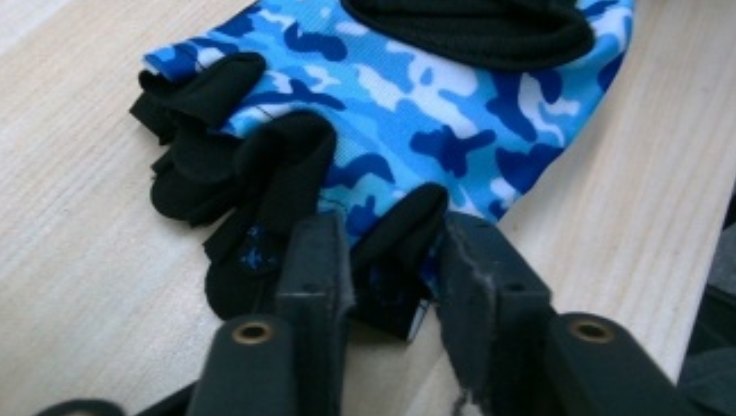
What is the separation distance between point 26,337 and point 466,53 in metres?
0.12

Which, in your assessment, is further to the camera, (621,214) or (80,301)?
(621,214)

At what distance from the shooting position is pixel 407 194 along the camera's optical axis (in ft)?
0.31

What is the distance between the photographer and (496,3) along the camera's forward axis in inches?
5.08

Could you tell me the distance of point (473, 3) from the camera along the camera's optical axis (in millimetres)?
128

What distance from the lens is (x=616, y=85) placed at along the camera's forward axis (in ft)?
0.49

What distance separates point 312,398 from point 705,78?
0.513 feet

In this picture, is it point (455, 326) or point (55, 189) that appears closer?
point (455, 326)

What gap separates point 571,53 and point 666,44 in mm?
64

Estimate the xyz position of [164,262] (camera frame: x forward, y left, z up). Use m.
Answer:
(0.112, 0.047, -0.013)

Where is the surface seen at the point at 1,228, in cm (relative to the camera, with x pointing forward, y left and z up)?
(11.3, 8.7, -0.5)

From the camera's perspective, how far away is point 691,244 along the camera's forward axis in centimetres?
12.8

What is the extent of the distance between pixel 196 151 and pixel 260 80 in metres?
0.03

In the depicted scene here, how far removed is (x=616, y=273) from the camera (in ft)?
0.40

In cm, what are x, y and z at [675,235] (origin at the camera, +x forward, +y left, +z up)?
(12.8, -7.9, -0.7)

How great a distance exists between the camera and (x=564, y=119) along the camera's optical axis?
0.399ft

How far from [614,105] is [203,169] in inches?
4.64

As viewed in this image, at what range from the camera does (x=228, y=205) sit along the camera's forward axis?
0.11m

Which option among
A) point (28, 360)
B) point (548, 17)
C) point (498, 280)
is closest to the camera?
point (498, 280)

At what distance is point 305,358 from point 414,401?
4.5 cm

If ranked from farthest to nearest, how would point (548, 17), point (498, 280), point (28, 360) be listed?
1. point (548, 17)
2. point (28, 360)
3. point (498, 280)

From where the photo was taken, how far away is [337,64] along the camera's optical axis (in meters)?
0.12

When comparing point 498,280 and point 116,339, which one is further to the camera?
point 116,339
